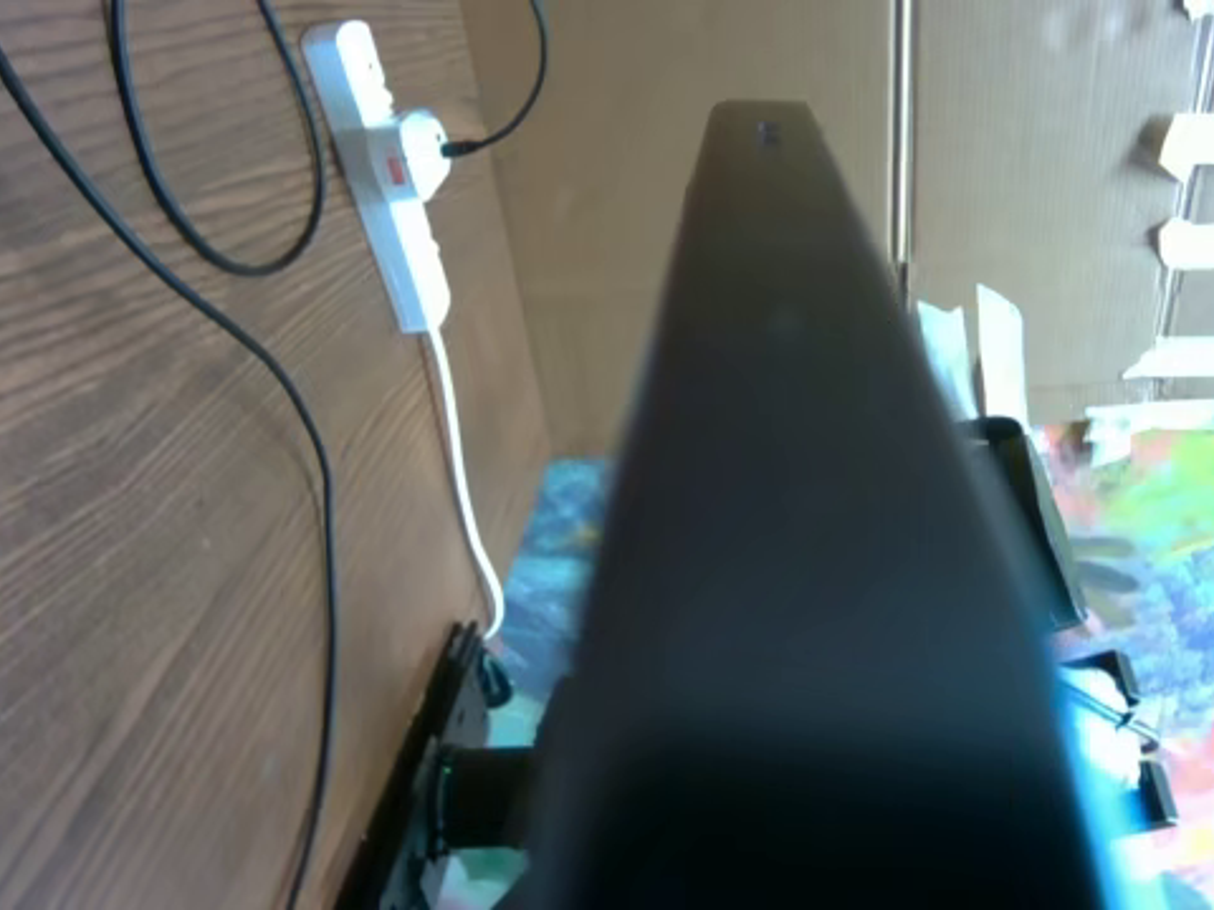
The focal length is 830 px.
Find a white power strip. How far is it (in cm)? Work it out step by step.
Position in the image: (395, 168)
Edges: (349, 187), (440, 157)
Size in the image = sqrt((440 - 349)^2 + (187 - 157)^2) = 96 px
Physical size ≈ 6.3 cm
Depth = focal length * physical size / size in the image = 830 * 6.3 / 96 = 54.5 cm
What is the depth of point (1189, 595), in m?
1.17
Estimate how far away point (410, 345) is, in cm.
62.7
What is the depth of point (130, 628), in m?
0.32
